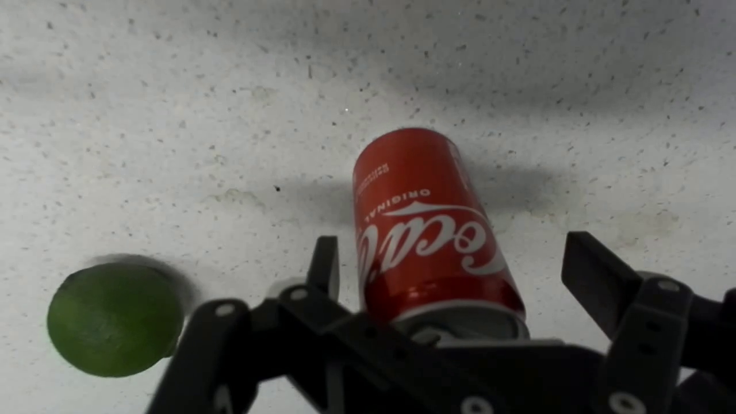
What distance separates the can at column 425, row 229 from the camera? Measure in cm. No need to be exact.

roughly 15 cm

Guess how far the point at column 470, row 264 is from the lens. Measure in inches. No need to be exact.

roughly 6 in

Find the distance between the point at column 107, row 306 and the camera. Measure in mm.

roughly 215 mm

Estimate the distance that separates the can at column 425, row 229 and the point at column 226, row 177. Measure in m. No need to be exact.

roughly 0.11 m

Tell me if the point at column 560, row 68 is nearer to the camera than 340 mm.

yes

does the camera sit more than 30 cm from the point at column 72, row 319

no

